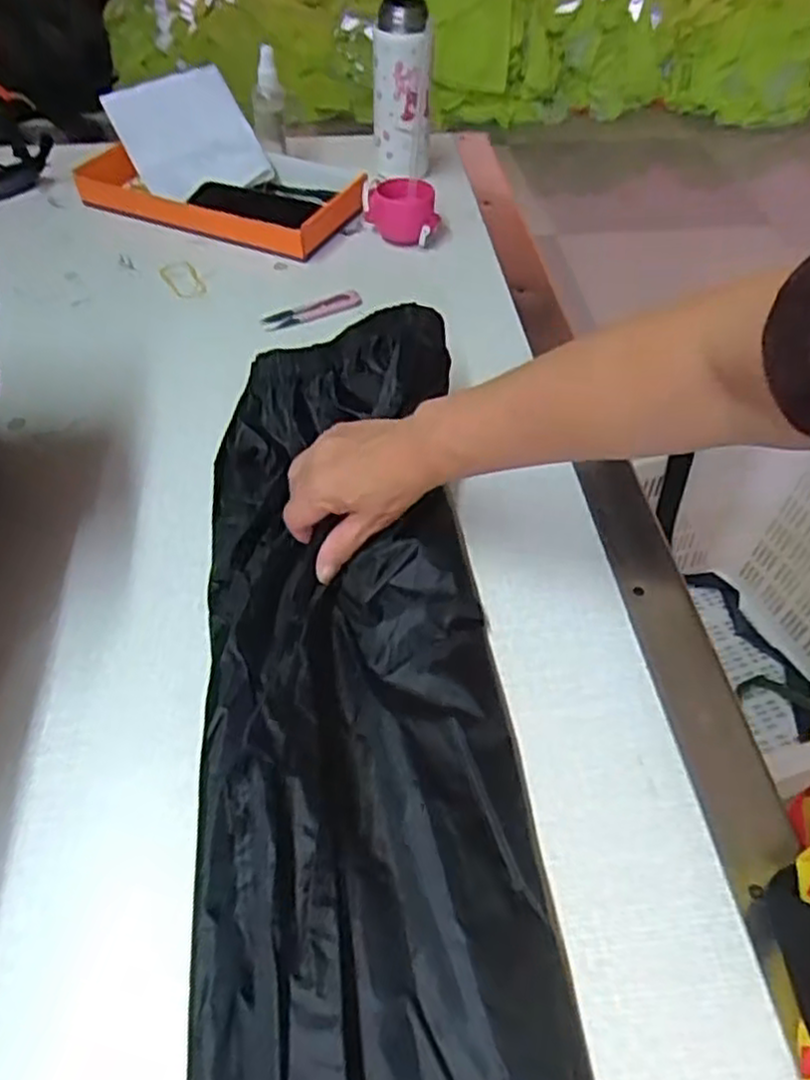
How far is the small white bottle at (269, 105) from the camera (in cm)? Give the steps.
Opposite edges: (265, 44), (271, 152)
Real span ≈ 13.3 cm
Span in the image = √((271 − 265)² + (152 − 44)²) = 108 px
Focal length ≈ 740 px
Distance from the camera = focal length × real span ÷ span in the image = 740 × 13.3 ÷ 108 = 91.1 cm
